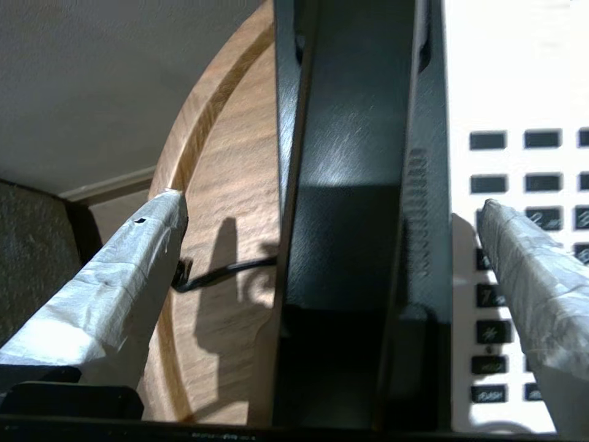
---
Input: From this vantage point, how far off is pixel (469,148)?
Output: About 15.3 cm.
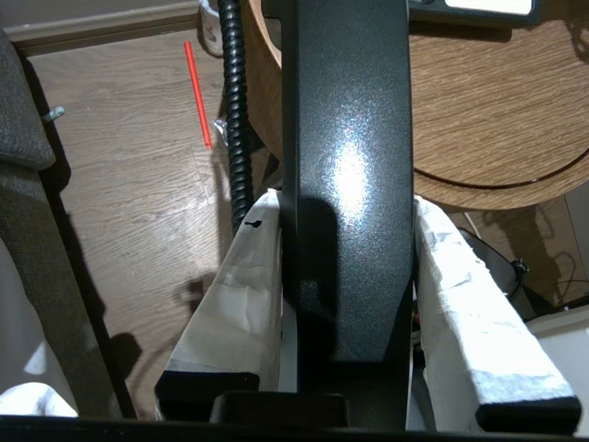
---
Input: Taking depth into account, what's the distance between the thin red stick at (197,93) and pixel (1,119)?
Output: About 41.2 cm.
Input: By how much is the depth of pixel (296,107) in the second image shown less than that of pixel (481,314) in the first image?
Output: 5.7 cm.
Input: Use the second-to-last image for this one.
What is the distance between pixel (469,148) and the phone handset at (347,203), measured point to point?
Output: About 6.9 cm.
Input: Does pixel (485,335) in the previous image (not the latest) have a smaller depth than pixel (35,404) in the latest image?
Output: Yep.
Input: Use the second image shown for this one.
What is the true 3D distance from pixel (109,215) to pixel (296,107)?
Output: About 79.5 cm.
